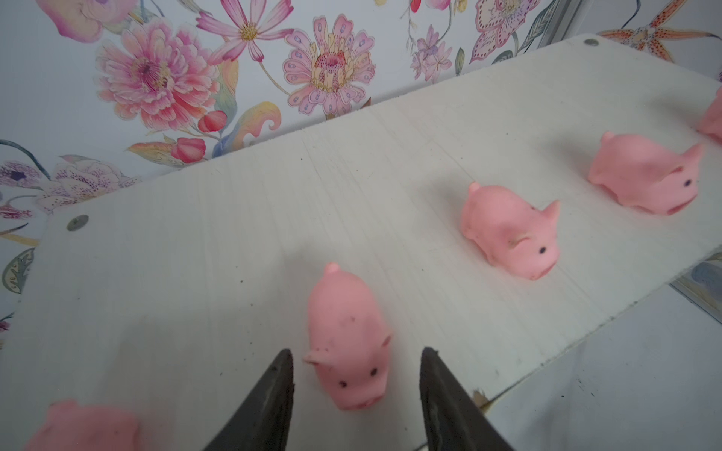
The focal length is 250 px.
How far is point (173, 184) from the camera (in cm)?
18.0
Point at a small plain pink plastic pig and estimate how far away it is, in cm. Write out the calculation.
Position in the image: (512, 230)
Edges: (502, 266), (519, 197)
Span in pixels = sqrt((519 - 502)**2 + (266 - 197)**2) = 71 px
Physical span ~ 3.3 cm
Distance from the camera = focal length * physical span / span in pixels = 250 * 3.3 / 71 = 11.6 cm
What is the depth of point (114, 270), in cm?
14.4
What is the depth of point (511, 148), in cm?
17.9
